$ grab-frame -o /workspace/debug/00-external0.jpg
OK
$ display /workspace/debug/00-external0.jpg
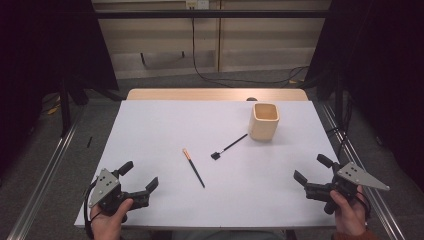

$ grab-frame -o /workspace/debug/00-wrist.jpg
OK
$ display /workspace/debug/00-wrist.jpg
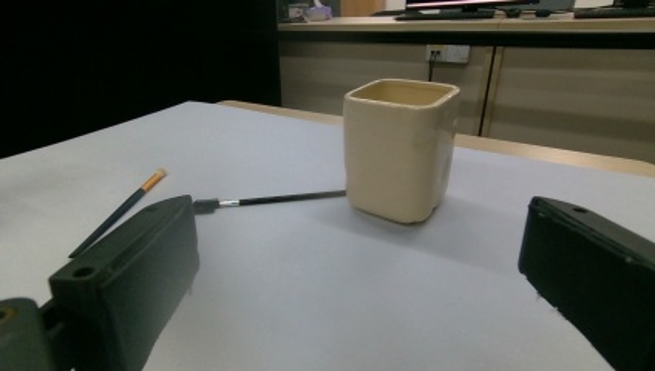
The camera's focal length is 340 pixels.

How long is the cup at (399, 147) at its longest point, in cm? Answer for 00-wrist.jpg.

14 centimeters

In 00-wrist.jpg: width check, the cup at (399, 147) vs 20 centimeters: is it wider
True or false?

False

